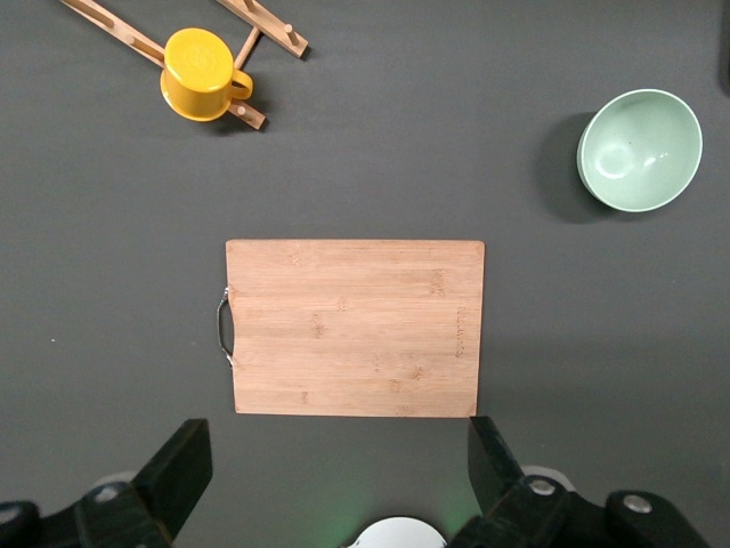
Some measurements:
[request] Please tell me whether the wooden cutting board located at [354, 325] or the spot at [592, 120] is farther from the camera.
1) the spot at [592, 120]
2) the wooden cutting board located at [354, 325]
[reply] 2
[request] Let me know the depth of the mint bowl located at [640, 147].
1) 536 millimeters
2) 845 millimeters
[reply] 1
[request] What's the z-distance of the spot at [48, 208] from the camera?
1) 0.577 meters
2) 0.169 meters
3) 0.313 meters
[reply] 1
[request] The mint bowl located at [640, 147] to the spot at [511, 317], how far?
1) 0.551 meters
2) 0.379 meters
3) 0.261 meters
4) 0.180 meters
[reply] 3
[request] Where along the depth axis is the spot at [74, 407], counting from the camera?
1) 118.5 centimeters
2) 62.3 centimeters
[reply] 2
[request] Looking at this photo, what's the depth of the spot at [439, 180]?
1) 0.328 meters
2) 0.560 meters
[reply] 2
